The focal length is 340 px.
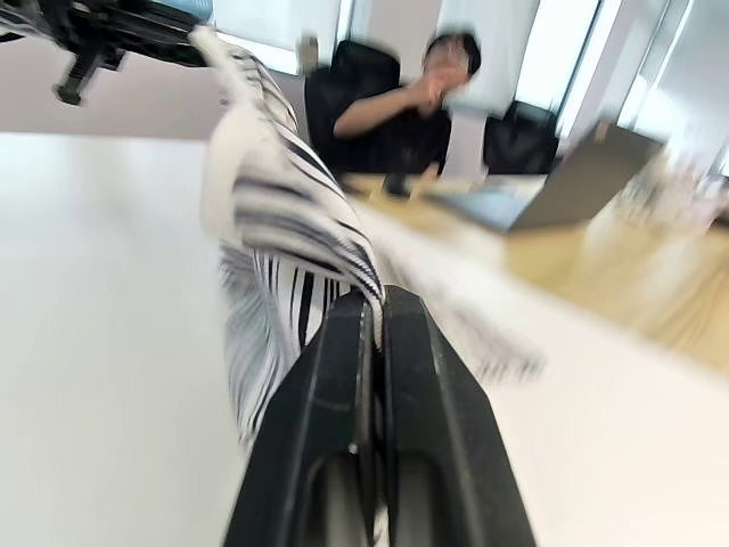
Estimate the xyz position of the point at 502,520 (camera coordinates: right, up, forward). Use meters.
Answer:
(0.018, -0.031, 0.046)

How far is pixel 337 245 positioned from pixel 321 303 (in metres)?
0.018

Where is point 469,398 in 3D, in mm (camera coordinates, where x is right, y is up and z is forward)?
(19, -20, 63)

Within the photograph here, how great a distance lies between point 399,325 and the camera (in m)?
0.072

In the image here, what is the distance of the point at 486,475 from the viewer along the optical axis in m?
0.052

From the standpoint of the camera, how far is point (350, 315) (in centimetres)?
7.6

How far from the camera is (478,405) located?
62 millimetres

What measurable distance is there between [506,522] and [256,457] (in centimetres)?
3.8

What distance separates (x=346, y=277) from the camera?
0.091 metres

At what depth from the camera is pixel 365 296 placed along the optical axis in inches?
3.24

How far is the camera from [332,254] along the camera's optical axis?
0.313 feet

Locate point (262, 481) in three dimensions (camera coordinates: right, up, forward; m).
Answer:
(-0.016, -0.029, 0.053)

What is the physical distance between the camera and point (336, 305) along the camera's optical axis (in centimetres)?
7.9

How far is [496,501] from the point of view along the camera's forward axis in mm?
48
